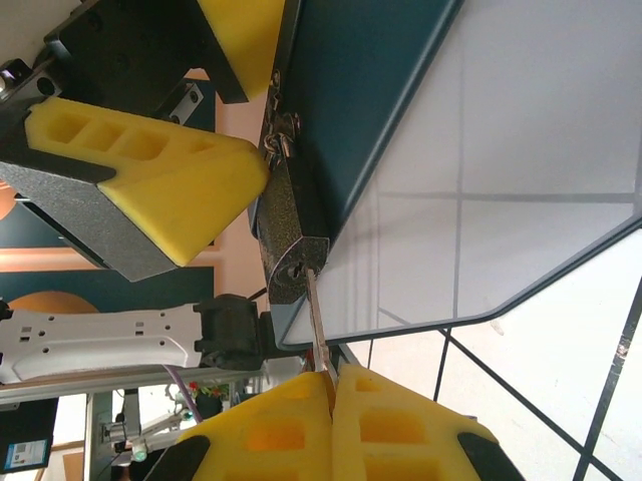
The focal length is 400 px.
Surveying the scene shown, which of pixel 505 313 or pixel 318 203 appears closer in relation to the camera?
pixel 318 203

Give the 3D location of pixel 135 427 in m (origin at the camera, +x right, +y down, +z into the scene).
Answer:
(-0.450, 0.445, 0.957)

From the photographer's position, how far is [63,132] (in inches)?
4.15

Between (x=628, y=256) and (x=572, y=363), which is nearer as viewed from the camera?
(x=628, y=256)

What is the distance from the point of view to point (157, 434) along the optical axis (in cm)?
107.5

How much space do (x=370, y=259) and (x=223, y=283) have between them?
2.420 ft

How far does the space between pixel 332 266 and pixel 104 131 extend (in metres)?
0.071

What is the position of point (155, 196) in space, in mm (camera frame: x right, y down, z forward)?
(-40, -12, 97)

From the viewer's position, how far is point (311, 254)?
100mm

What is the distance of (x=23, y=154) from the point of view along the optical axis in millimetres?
97

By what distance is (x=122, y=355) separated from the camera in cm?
44.0

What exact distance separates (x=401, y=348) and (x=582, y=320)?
0.161 m

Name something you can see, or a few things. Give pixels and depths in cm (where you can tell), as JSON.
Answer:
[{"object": "key", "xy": [317, 331]}, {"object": "padlock", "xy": [288, 241], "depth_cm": 10.0}]

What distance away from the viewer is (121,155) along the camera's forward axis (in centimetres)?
10.0

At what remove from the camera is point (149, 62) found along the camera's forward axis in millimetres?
166

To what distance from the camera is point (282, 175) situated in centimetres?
10.9

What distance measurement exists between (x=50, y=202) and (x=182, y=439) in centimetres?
7.4

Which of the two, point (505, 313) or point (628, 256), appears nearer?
point (628, 256)
